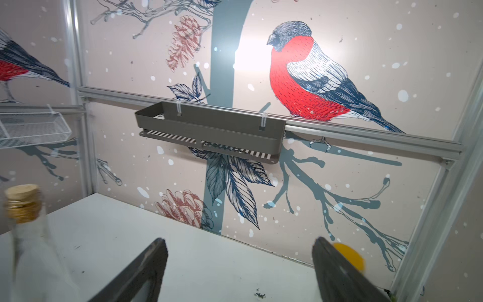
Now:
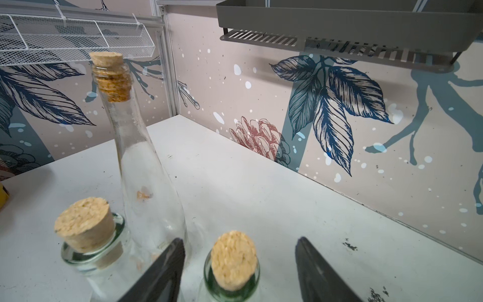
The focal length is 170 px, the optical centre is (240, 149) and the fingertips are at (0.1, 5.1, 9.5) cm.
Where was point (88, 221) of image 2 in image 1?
out of view
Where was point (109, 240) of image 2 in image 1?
out of view
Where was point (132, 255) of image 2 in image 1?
out of view
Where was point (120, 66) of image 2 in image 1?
[34, 195]
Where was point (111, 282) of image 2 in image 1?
out of view
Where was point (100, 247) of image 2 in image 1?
out of view
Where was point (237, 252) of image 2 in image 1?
out of view
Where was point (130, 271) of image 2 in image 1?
out of view
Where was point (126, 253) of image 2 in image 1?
out of view
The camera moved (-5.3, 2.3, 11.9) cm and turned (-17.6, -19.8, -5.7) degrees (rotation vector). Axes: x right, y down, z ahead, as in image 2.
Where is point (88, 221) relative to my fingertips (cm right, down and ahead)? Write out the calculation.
Same point in image 1: out of view, so can't triangulate
Depth ≈ 8.6 cm
Right of the camera ≈ -7.7 cm
Down from the camera ≈ 3.4 cm
Offset = (right, down, depth) − fingertips = (-7.7, 3.4, 8.6) − (0.1, 5.1, 9.5) = (-7.8, -1.7, -0.9) cm
If I closed now, would that point be between the fingertips? no
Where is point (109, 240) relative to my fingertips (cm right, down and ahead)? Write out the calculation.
Same point in image 1: out of view, so can't triangulate
Depth ≈ 9.5 cm
Right of the camera ≈ -7.3 cm
Down from the camera ≈ 4.8 cm
Offset = (right, down, depth) − fingertips = (-7.3, 4.8, 9.5) − (0.1, 5.1, 9.5) = (-7.4, -0.3, 0.0) cm
If I closed now, would that point be between the fingertips? no
